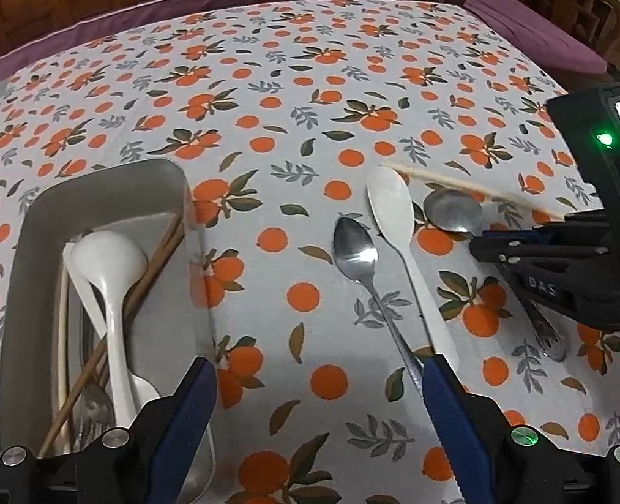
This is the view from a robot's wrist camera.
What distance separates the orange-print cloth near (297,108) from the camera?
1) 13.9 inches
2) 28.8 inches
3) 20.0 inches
1

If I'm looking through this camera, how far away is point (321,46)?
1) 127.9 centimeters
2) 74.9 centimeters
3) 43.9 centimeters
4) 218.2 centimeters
3

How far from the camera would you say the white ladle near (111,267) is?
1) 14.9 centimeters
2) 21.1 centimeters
2

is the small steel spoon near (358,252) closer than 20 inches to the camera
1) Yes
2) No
1

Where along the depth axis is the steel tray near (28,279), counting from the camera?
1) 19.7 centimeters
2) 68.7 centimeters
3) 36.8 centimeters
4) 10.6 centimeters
1

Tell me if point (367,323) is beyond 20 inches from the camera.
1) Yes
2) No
2

